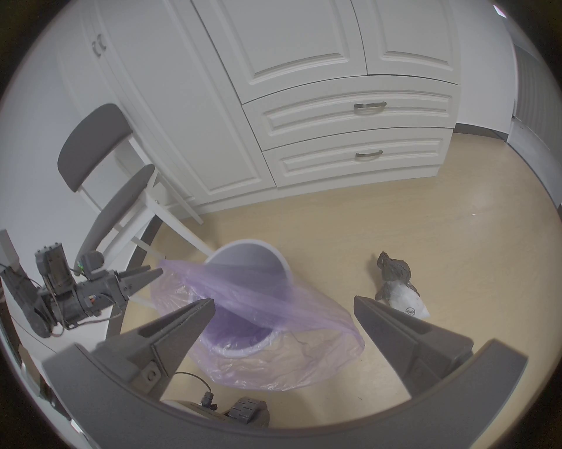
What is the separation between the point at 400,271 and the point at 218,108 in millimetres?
706

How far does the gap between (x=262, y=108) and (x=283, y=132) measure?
108 mm

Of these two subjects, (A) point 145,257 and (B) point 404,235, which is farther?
(A) point 145,257

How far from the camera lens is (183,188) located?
700mm

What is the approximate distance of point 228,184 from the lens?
679 millimetres

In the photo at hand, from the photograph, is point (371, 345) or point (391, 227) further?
point (391, 227)

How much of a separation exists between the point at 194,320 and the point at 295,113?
1.792ft

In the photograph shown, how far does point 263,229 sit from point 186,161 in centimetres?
45.5

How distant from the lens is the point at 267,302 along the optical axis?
212mm

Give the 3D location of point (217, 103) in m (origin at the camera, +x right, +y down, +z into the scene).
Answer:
(-0.208, -0.395, 0.392)

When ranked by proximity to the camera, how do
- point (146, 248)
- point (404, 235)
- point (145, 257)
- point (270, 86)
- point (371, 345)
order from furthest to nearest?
1. point (145, 257)
2. point (146, 248)
3. point (404, 235)
4. point (270, 86)
5. point (371, 345)

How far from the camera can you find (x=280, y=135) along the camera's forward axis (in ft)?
1.591

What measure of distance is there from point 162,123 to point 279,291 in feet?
2.294

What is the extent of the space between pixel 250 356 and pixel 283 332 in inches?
2.66

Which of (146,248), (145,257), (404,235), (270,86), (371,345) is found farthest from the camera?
(145,257)

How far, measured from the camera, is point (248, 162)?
1.904 feet

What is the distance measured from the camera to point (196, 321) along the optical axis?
0.065 meters

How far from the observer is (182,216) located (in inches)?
35.34

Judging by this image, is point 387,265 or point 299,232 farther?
point 299,232

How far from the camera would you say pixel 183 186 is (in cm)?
69.1

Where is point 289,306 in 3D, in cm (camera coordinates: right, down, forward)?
(1.2, 12.1, 20.9)

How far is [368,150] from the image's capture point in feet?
1.611

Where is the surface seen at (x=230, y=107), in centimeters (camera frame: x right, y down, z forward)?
(-16.5, -38.2, 40.5)
